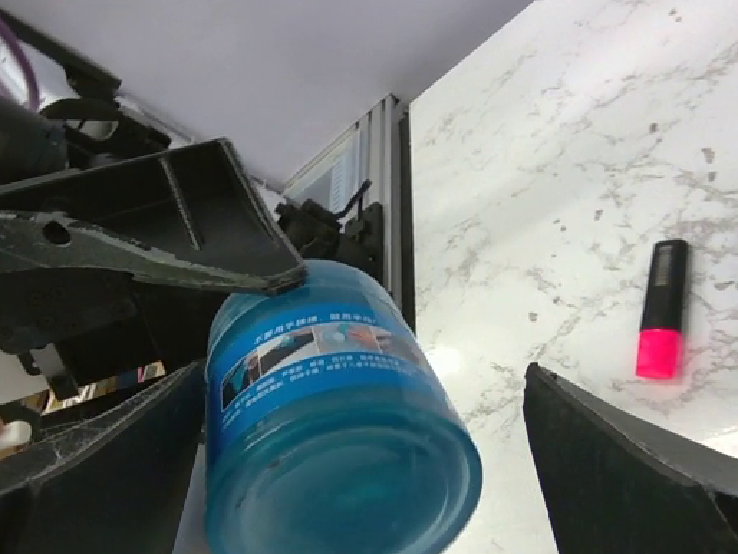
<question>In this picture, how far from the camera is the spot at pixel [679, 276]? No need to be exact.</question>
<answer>0.40 m</answer>
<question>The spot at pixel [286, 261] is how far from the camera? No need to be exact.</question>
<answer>0.16 m</answer>
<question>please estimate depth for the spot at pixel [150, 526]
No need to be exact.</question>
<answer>0.11 m</answer>
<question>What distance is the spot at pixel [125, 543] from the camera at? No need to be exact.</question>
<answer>0.10 m</answer>
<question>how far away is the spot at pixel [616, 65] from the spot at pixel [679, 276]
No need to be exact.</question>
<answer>0.25 m</answer>
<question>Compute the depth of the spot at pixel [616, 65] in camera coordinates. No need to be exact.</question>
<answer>0.54 m</answer>
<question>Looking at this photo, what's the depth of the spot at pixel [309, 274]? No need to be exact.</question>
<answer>0.16 m</answer>
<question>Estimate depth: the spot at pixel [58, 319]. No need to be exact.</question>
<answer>0.21 m</answer>
